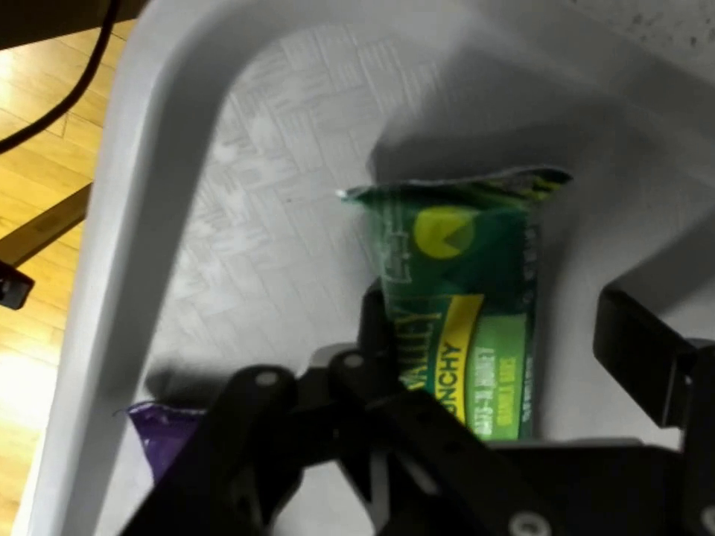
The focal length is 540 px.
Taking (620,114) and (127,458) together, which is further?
(127,458)

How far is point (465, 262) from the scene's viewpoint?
133 mm

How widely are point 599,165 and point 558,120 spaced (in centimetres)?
1.7

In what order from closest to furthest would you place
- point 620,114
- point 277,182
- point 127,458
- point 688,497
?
point 688,497 < point 620,114 < point 277,182 < point 127,458

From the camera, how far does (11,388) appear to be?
1461mm

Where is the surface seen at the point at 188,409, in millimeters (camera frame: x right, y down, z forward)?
(-54, 45, 178)

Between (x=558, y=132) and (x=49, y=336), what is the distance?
146.9cm

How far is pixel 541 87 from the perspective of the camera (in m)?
0.13

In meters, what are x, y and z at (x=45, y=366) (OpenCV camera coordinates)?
(-0.773, 0.245, 1.413)

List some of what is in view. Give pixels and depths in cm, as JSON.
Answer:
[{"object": "green granola bar", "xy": [459, 276], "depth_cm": 13.4}, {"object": "grey tray", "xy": [269, 245], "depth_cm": 15.9}]

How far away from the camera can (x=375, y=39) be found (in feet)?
0.42

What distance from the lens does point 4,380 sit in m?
1.45

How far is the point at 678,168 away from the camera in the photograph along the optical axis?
13.5 centimetres

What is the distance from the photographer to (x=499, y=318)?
0.14 metres

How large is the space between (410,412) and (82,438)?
0.14m

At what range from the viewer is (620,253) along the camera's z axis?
0.492 ft

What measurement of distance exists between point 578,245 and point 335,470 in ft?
0.40

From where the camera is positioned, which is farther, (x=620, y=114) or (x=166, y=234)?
(x=166, y=234)
